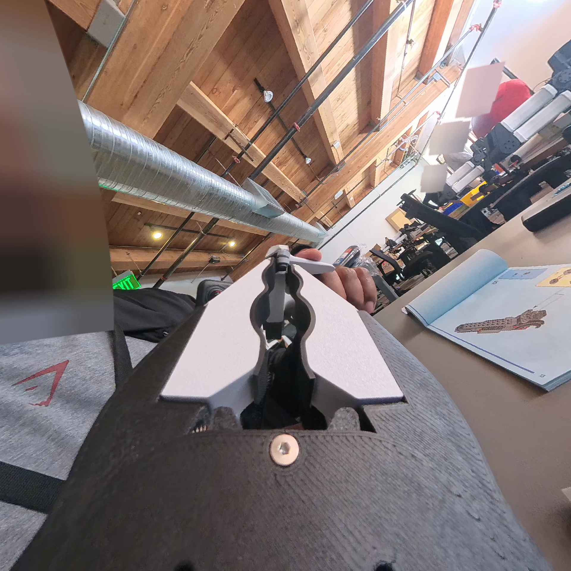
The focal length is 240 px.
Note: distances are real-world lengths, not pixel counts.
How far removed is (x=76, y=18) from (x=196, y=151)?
1732 mm

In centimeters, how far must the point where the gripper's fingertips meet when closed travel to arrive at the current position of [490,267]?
31.4

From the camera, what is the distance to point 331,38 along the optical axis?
3.049 metres

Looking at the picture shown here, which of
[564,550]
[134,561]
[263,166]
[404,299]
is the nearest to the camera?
[134,561]

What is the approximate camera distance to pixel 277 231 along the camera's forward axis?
15.464ft

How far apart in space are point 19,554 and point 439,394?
0.236 metres

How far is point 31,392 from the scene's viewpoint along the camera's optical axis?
0.594 feet

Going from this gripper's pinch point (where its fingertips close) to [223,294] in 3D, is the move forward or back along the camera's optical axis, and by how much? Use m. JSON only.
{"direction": "back", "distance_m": 0.050}

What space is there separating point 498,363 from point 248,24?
11.212 feet

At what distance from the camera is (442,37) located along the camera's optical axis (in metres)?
4.056

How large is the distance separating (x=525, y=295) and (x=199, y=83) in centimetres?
330.0

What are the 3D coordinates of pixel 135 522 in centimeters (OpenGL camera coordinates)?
(-2.6, -4.0, -4.1)

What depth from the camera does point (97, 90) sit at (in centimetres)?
160.6

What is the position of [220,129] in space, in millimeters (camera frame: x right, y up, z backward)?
(-755, 1812, -2783)

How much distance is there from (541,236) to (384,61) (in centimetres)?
483.0

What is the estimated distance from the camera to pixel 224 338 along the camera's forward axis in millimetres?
82

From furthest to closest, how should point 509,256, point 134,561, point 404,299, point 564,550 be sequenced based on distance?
point 404,299
point 509,256
point 564,550
point 134,561

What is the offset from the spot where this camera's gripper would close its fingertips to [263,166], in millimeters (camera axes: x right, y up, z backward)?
(-320, 1696, -3280)

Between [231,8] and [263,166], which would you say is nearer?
[231,8]

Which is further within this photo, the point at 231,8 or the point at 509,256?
the point at 231,8

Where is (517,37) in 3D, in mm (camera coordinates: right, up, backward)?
(3544, 3775, -3653)

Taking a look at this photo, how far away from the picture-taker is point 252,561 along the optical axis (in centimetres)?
3.8

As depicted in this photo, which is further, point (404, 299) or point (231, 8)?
point (231, 8)

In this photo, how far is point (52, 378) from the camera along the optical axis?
0.194 m

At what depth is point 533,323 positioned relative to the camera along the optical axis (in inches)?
7.73

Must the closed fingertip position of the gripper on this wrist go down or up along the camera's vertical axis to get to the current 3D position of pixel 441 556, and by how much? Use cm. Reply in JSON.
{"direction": "down", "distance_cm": 5.8}
